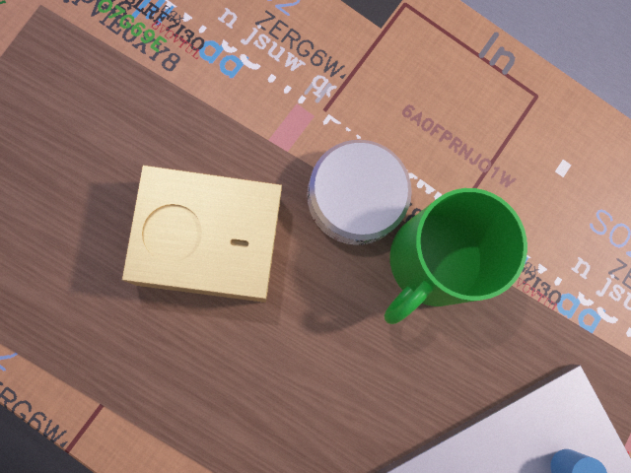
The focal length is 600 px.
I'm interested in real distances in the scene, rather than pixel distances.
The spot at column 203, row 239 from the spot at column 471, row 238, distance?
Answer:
231 mm
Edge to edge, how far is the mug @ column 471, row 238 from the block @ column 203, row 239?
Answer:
92 mm
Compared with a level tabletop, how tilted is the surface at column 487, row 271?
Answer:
90°
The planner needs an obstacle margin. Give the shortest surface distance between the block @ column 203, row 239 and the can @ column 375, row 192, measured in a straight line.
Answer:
23 mm
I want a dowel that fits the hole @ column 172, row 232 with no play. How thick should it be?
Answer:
45 mm
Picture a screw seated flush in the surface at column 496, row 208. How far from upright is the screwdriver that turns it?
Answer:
90°
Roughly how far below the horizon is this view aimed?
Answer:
80°
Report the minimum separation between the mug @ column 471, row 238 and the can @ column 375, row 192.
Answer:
5 mm
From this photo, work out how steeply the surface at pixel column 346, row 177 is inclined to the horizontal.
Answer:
0°
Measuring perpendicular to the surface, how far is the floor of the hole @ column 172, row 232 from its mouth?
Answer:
4 mm
